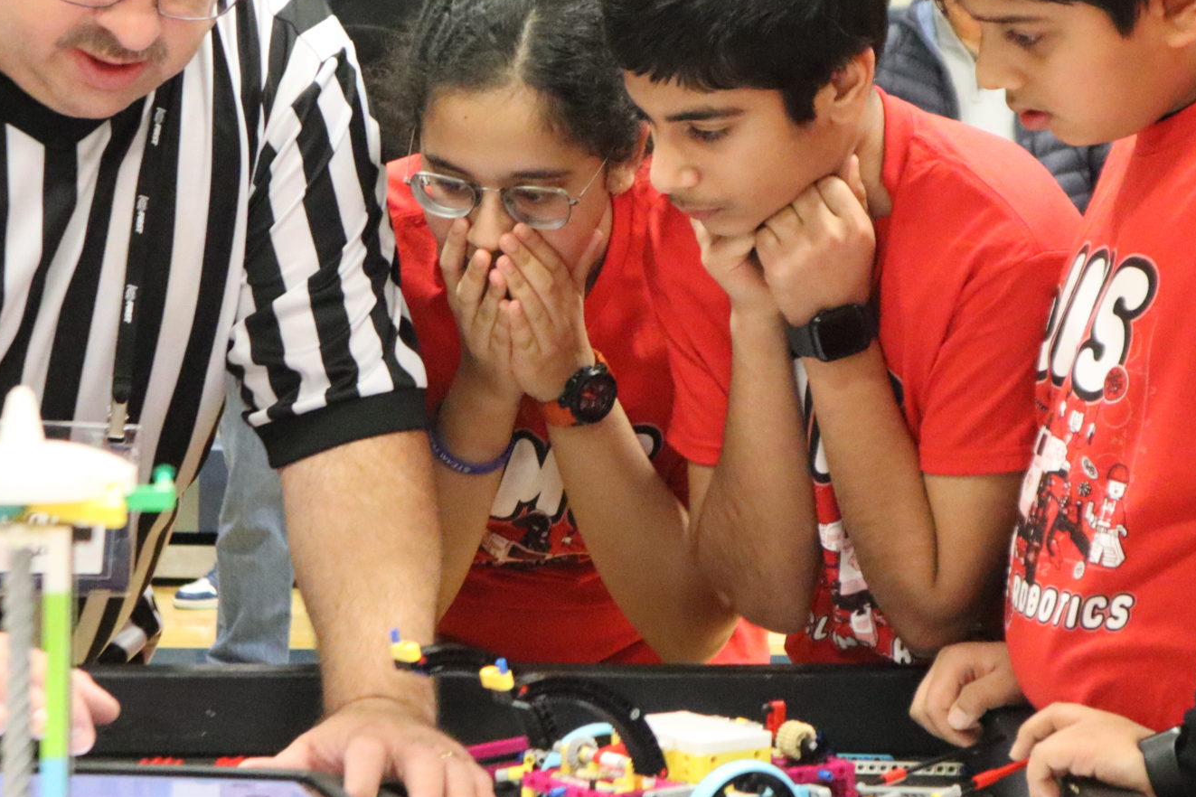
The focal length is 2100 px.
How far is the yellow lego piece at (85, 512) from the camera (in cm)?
78.8
